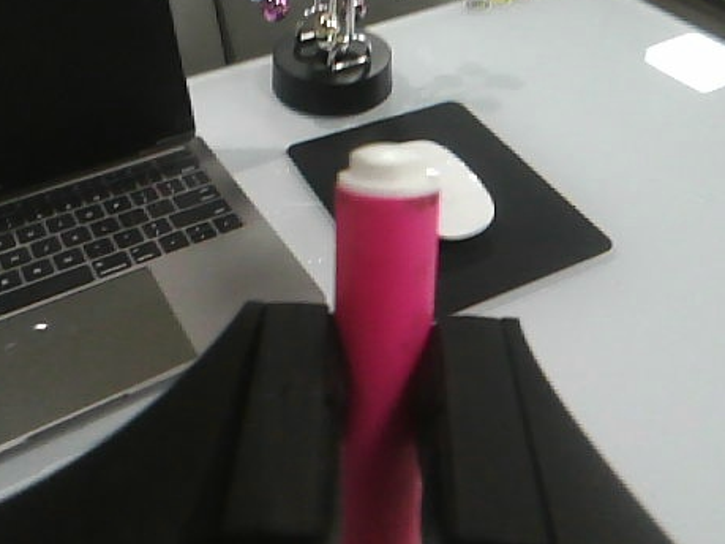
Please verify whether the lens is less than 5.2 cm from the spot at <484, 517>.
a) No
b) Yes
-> a
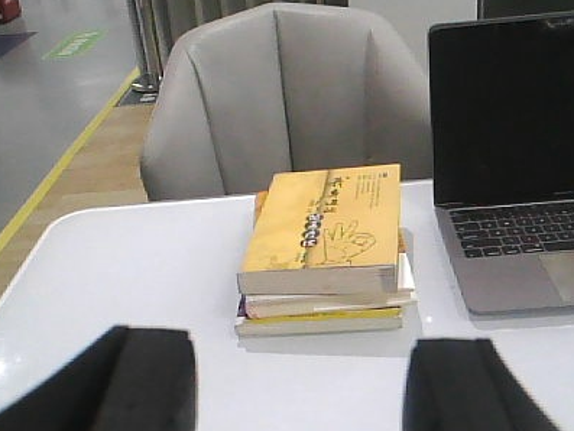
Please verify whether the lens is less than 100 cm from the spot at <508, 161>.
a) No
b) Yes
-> b
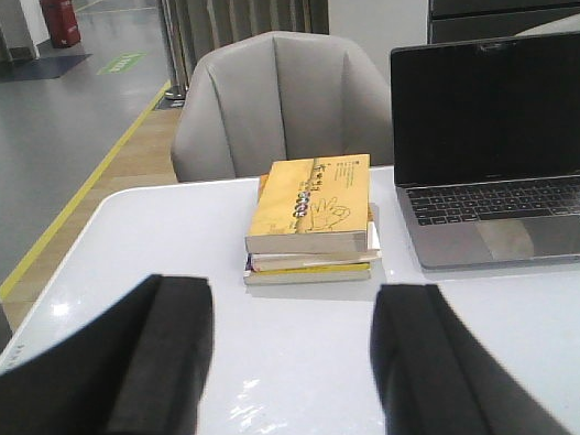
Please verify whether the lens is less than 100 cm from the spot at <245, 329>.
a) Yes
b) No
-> a
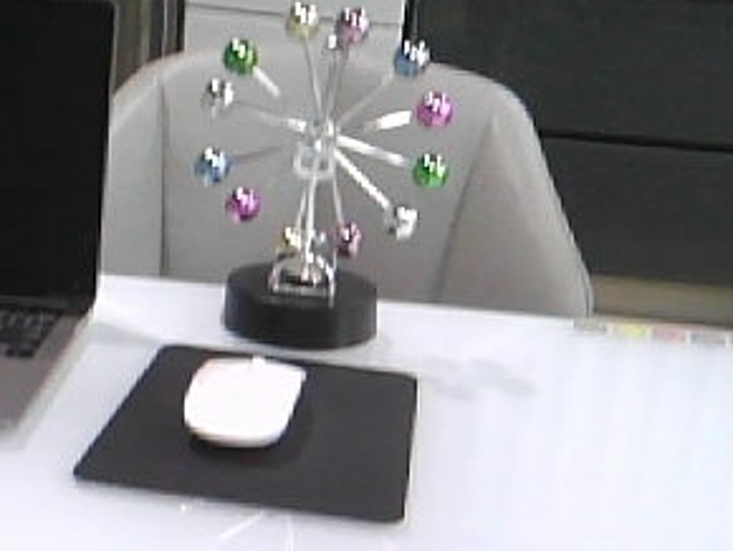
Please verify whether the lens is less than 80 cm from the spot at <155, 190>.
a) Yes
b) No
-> b
